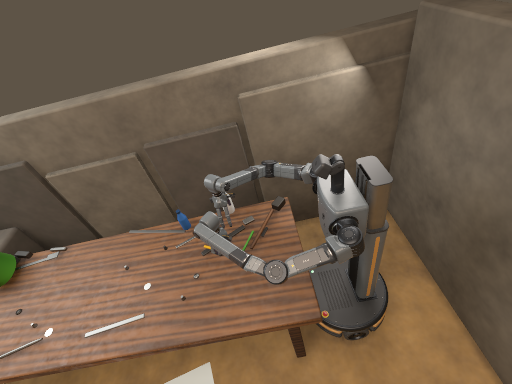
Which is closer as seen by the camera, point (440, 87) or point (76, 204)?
point (440, 87)

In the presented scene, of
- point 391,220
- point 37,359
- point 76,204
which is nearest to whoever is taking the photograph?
point 37,359

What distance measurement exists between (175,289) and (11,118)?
168.0 centimetres

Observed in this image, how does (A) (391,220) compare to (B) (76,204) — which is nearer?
(B) (76,204)

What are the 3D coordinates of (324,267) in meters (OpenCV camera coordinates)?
(0.537, 0.592, 2.077)

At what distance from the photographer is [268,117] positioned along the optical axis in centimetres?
196.2

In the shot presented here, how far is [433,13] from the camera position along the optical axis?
1.469 meters

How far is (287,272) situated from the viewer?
113.0 centimetres

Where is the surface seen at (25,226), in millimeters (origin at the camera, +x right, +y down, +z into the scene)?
(-2111, 316, 2427)

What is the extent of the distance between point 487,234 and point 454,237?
29.0 cm

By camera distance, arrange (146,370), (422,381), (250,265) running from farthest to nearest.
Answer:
(146,370) → (422,381) → (250,265)

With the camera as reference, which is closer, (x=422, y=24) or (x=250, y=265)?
(x=250, y=265)

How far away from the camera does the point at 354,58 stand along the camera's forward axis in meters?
1.795

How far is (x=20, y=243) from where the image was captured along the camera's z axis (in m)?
2.390

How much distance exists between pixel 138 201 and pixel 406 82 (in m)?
2.331

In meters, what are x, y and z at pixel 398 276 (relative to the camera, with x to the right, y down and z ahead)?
(1.168, 0.692, 2.171)

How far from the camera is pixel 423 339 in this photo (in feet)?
5.993

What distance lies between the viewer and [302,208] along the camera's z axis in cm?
265.7

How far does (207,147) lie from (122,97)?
66.4 centimetres

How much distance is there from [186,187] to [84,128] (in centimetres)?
86.0

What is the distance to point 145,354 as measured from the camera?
4.602 feet

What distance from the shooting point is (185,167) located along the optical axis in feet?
7.153

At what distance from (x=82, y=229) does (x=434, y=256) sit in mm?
3053
